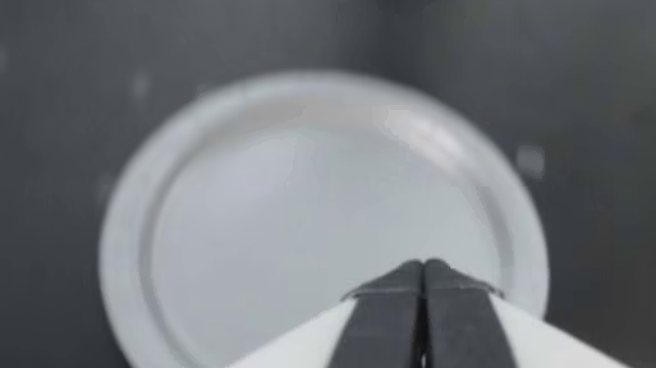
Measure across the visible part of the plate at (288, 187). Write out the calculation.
Real size ≈ 25.9 cm
Edge pixels: (99, 266), (511, 170)
Size in pixels = √((511 - 99)² + (266 - 170)²) = 423 px
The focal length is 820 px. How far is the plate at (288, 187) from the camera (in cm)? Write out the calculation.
Distance = focal length · real size / size in pixels = 820 · 25.9 / 423 = 50.2 cm
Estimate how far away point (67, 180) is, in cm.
48.3
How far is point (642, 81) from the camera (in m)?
0.62
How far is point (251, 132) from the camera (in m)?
0.52
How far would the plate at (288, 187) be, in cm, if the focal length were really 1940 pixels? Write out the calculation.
Distance = focal length · real size / size in pixels = 1940 · 25.9 / 423 = 118.8 cm
